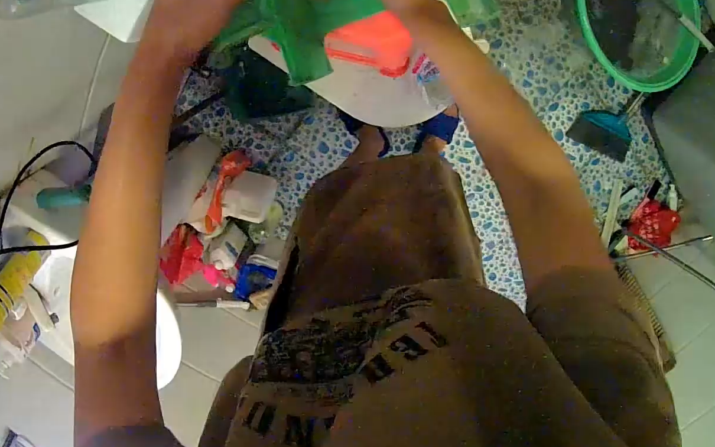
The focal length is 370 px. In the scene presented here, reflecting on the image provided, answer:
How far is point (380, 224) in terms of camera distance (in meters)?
0.613

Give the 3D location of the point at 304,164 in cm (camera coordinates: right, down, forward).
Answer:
(-18.5, -20.8, 126.5)

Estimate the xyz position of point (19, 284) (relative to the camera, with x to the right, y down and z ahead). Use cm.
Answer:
(-64.4, 11.3, 46.2)

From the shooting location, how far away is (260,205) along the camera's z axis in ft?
3.887

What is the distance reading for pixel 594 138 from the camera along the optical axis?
1.113 metres

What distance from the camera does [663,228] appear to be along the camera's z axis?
118.0cm

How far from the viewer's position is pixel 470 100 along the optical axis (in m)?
0.323

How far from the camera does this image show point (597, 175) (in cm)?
120.6

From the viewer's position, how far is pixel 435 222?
0.609 meters

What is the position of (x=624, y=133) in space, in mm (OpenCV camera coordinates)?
(1030, -349, 1087)

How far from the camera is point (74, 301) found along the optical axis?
0.201 m

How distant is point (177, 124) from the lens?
3.672 feet

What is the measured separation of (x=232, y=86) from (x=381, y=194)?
71.2 cm
